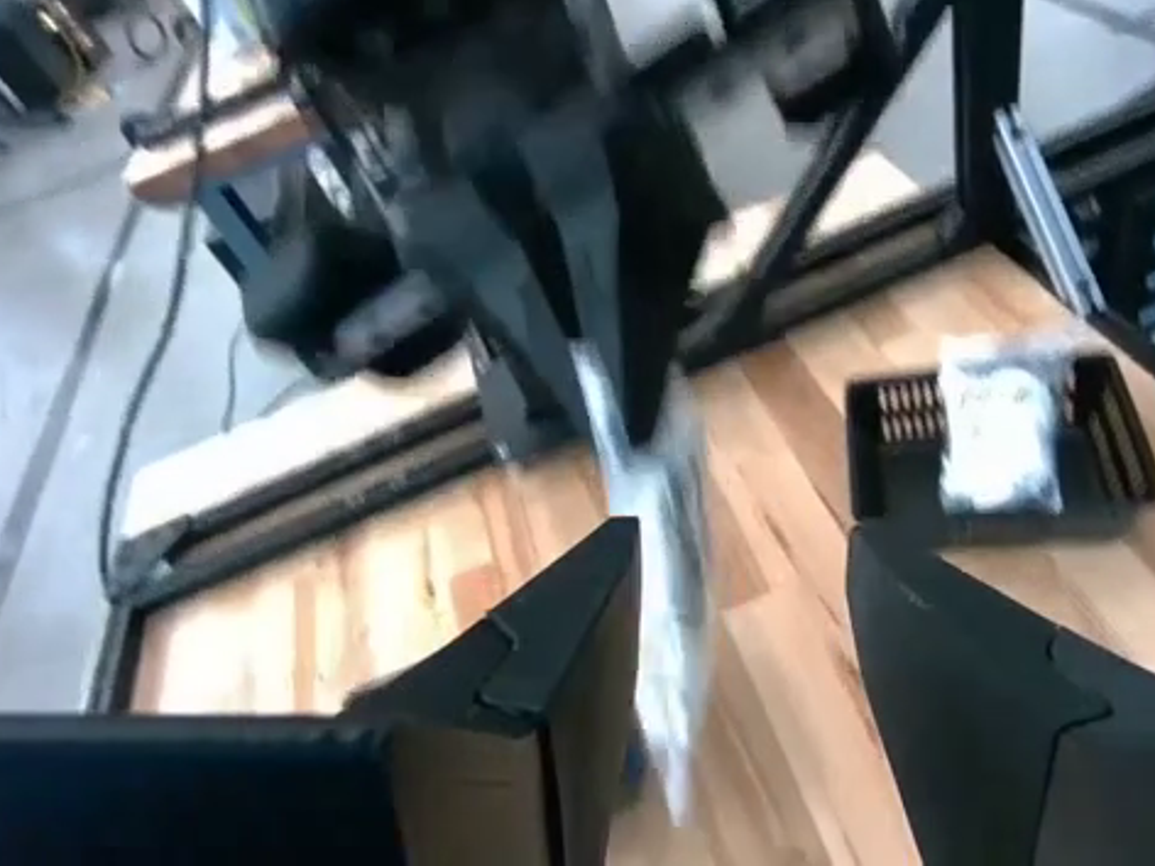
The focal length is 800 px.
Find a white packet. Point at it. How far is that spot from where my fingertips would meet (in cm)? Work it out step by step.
Where the fingertips would meet: pixel (747, 571), depth ~ 11.0 cm
White packet: pixel (1002, 373), depth ~ 45.1 cm
Forward = object depth - fingertip depth = 45.1 - 11.0 = 34.1 cm
Right of the fingertips ~ 17.7 cm
Down from the fingertips ~ -5.3 cm
Total distance = sqrt(forward**2 + right**2 + down**2) = sqrt(34.1**2 + 17.7**2 + (-5.3)**2) = 38.8 cm
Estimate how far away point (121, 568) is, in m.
0.621
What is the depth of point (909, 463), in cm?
51.4
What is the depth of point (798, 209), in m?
0.563
